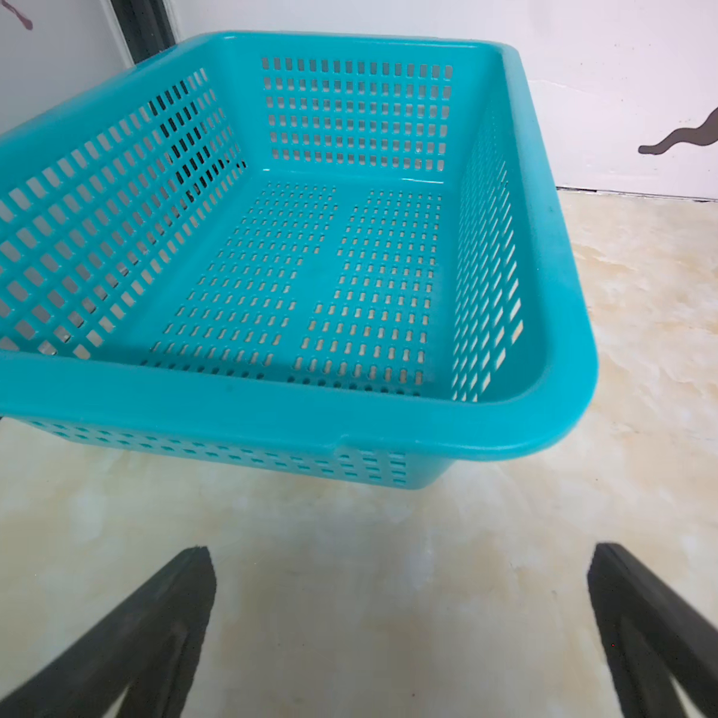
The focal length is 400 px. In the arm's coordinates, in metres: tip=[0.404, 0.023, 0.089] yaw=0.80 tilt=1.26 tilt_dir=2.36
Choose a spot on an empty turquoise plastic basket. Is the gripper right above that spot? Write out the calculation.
Empty turquoise plastic basket: at (251, 398)
Going straight down, the gripper lands at: (390, 648)
Offset right in the picture: about -0.035 m
Offset up in the picture: about 0.029 m
Picture right, in the arm's axes = (cos(yaw), sin(yaw)) = (cos(0.80), sin(0.80)) = (0.697, 0.717)
Picture up, in the arm's axes = (-sin(yaw), cos(yaw)) = (-0.717, 0.697)
Move = offset right * picture right + offset up * picture up = -0.035 * (0.697, 0.717) + 0.029 * (-0.717, 0.697) = (-0.045, -0.005) m
New position = tip + move = (0.404, 0.023) + (-0.045, -0.005) = (0.359, 0.018) m
Length of the move = sqrt((-0.045)^2 + (-0.005)^2) = 0.045 m
Lined up (within 0.02 m)? 0.045 >= 0.02, so no
